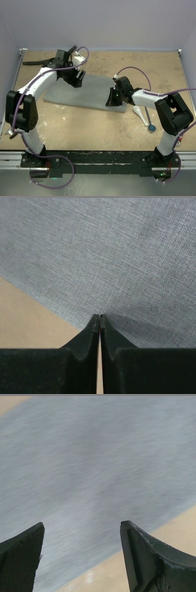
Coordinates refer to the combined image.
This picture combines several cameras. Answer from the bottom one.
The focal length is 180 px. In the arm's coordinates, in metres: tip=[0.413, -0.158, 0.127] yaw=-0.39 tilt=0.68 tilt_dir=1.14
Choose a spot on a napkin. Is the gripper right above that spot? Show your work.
Napkin: at (82, 464)
Where the gripper would land: (85, 500)
Offset right in the image ≈ -0.005 m
Offset up in the image ≈ 0.052 m
Image right, in the arm's axes = (cos(yaw), sin(yaw)) = (cos(-0.39), sin(-0.39)) = (0.925, -0.380)
Image up, in the arm's axes = (-sin(yaw), cos(yaw)) = (0.380, 0.925)
Move = offset right × image right + offset up × image up = -0.005 × (0.925, -0.380) + 0.052 × (0.380, 0.925) = (0.015, 0.050) m
Target = tip + move = (0.413, -0.158) + (0.015, 0.050) = (0.428, -0.108) m
Length of the move = √(0.015² + 0.050²) = 0.052 m
Lined up (within 0.02 m)? 0.052 ≥ 0.02, so no
